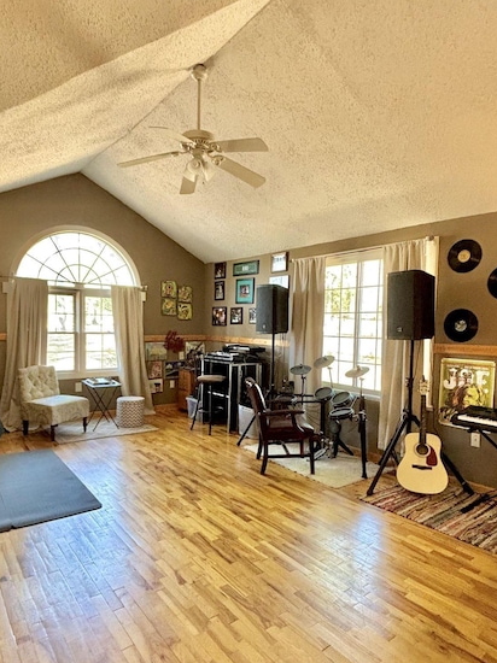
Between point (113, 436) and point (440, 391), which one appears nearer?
point (440, 391)

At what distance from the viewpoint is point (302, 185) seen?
407 cm

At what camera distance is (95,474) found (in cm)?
372

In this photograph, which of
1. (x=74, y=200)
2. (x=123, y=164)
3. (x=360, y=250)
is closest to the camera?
(x=123, y=164)

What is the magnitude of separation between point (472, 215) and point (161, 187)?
11.3 ft

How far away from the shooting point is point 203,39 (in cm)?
245

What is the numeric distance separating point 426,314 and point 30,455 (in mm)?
4018

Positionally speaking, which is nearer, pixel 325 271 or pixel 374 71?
pixel 374 71

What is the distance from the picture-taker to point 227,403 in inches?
214

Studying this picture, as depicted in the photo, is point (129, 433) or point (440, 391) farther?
point (129, 433)

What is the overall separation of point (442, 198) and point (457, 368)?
1476 mm

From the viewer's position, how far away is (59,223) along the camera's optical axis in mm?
5600

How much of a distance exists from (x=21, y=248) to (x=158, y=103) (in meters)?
2.90

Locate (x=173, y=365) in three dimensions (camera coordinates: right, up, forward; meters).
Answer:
(-1.22, -0.56, 6.66)

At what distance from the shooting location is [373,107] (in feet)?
9.45

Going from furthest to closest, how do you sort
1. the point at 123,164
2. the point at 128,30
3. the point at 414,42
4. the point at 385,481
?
the point at 385,481, the point at 123,164, the point at 414,42, the point at 128,30

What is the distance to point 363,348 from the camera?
14.9ft

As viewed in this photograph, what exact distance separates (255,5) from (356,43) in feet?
2.04

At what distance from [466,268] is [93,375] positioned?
4.92m

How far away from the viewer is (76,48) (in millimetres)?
1988

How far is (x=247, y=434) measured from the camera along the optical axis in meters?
5.09

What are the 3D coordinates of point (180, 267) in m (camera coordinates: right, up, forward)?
(-1.11, 1.03, 6.71)

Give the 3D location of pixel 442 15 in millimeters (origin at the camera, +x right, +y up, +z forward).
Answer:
(982, 1609, 2165)
